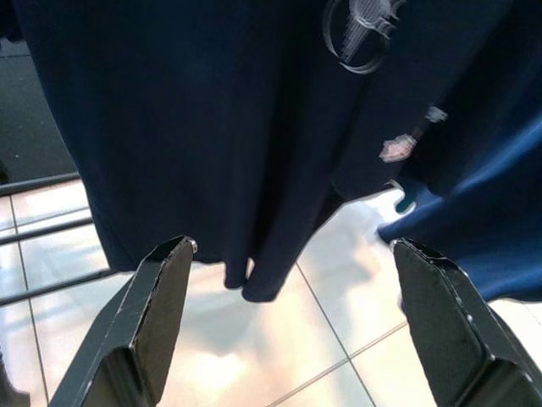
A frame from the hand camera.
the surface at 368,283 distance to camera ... 33.7 in
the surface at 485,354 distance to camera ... 2.6 in
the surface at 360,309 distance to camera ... 32.2 in
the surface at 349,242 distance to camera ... 35.2 in
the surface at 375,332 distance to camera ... 31.5 in
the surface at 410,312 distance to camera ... 4.0 in
